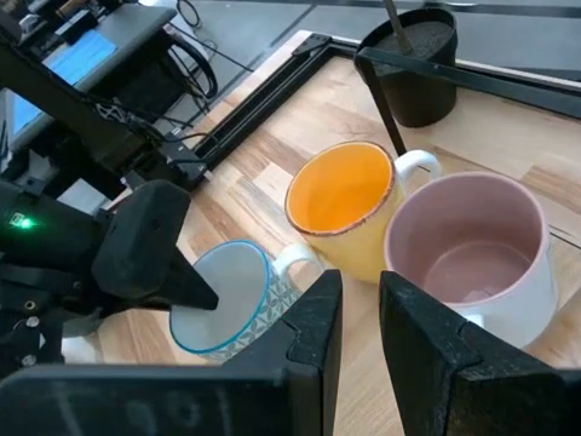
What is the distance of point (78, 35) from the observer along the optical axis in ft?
4.792

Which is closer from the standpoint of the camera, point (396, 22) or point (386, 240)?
point (386, 240)

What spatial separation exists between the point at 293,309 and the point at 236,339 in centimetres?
18.4

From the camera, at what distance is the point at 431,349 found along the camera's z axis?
0.205 feet

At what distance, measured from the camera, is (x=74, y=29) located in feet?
4.793

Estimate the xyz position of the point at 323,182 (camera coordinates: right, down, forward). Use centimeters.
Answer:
(2.9, -3.0, 33.0)

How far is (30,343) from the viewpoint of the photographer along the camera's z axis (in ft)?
0.750

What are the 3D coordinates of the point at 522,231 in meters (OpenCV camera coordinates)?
(0.161, 0.010, 0.258)

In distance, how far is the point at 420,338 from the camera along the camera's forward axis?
68 mm

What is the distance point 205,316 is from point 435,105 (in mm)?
372

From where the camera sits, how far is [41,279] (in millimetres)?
234

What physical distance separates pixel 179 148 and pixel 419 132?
0.456 metres

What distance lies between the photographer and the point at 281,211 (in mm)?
571

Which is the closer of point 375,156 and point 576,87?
point 375,156

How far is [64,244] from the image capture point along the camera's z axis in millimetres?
236

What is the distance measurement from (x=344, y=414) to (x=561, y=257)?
201 millimetres

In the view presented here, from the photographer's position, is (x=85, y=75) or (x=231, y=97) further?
(x=85, y=75)

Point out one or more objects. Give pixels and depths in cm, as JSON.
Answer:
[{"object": "orange mug", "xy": [344, 199], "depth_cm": 33.2}]
